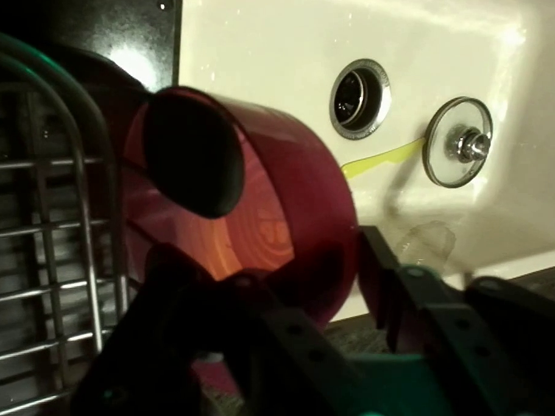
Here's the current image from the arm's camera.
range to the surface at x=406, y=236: 27 in
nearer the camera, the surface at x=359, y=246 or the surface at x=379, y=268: the surface at x=379, y=268
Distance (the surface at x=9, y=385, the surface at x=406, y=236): 23 in
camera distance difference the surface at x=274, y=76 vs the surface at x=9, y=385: 13 in
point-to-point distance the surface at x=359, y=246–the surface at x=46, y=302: 6 in
